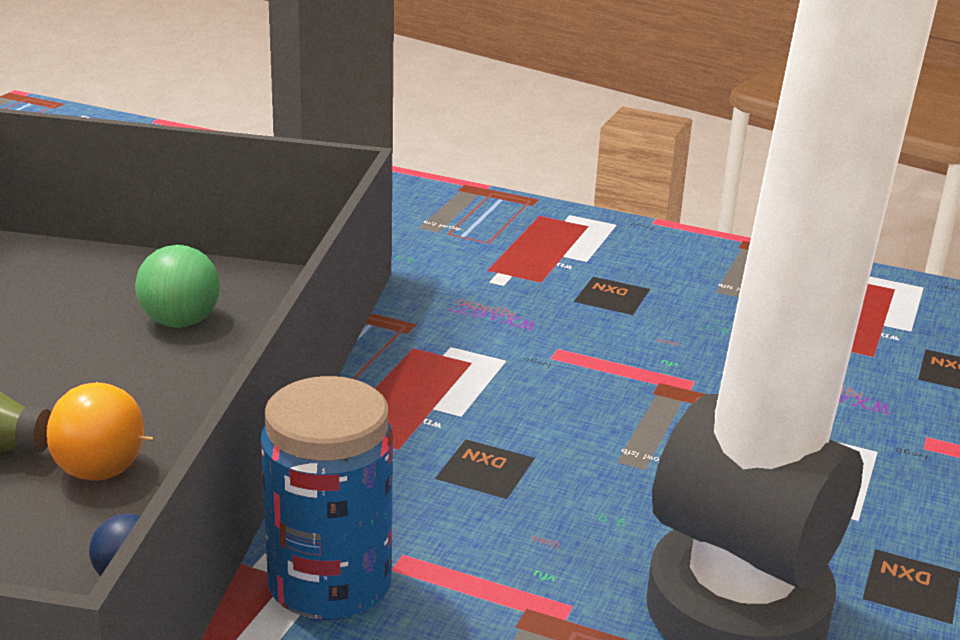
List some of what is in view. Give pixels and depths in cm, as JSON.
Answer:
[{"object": "ball", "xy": [177, 286], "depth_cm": 105.0}]

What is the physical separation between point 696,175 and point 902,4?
2575 mm

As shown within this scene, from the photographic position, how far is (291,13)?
193.9 centimetres

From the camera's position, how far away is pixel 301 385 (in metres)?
0.78

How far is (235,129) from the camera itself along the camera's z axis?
3323 mm

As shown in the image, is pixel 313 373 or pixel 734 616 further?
pixel 313 373

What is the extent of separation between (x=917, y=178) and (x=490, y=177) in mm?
1034

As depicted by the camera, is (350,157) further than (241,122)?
No

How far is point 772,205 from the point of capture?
689 millimetres

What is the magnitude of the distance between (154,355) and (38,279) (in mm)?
175

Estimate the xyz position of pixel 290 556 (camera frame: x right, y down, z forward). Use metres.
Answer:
(-0.109, 0.137, 0.772)

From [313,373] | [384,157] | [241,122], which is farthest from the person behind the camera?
[241,122]

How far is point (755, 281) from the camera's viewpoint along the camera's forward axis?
0.71 meters

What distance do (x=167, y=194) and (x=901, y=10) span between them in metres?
0.73

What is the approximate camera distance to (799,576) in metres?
0.74

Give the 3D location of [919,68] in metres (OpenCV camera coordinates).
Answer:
(0.217, -0.124, 0.660)

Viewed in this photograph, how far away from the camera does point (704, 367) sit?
1.07m

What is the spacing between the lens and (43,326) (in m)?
1.08
